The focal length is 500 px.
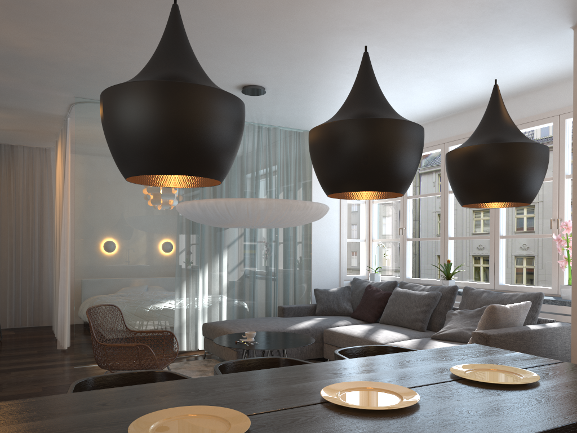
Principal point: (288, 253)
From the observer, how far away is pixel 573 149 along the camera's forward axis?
3.49m

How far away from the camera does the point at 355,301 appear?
602cm

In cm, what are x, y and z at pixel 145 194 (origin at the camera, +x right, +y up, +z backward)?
(-157, 66, -547)

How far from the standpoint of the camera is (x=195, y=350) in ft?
18.9

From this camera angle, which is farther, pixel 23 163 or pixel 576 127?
pixel 23 163

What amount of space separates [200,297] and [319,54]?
9.98 ft

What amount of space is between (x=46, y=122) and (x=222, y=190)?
239cm

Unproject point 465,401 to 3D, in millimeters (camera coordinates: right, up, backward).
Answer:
(631, -525, -1780)

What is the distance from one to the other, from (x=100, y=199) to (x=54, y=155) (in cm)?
263

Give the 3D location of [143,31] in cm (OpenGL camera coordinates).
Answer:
(-104, 160, -359)

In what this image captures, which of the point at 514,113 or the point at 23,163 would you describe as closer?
the point at 514,113

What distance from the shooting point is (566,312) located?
13.7 feet

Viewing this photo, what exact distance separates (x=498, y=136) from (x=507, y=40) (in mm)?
2187

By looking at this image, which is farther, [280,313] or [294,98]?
[280,313]

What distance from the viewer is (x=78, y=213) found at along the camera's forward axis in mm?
5145

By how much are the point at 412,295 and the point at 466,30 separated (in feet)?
8.44

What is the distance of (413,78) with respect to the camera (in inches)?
178

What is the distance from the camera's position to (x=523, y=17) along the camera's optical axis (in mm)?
3348

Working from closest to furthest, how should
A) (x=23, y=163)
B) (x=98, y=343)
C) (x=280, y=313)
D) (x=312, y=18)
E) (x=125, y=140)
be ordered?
(x=125, y=140) < (x=312, y=18) < (x=98, y=343) < (x=280, y=313) < (x=23, y=163)

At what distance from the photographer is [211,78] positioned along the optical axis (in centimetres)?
455

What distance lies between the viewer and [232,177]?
5.97m

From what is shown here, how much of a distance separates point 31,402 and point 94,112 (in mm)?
4172

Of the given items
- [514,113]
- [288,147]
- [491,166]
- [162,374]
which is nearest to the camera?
[491,166]
